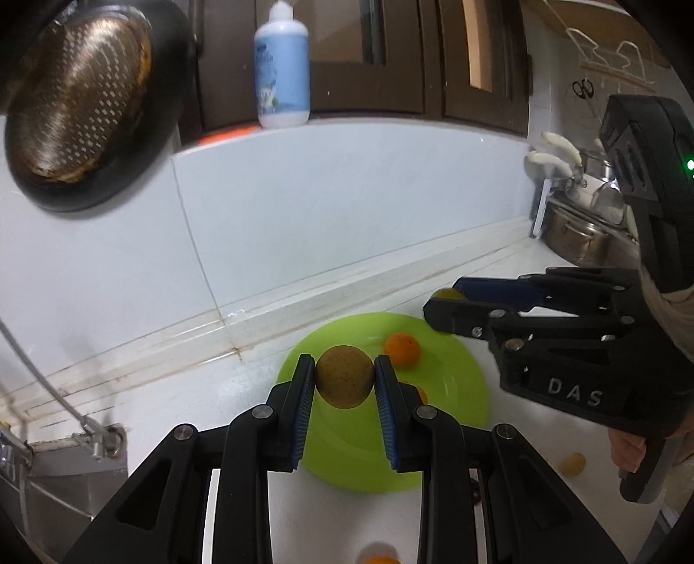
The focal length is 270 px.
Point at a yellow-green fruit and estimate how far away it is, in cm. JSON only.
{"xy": [343, 368], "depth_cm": 10.8}
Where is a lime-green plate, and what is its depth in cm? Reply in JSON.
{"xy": [345, 453], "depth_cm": 20.7}
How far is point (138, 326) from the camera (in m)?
0.25
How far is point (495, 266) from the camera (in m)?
0.46
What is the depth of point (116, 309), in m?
0.23
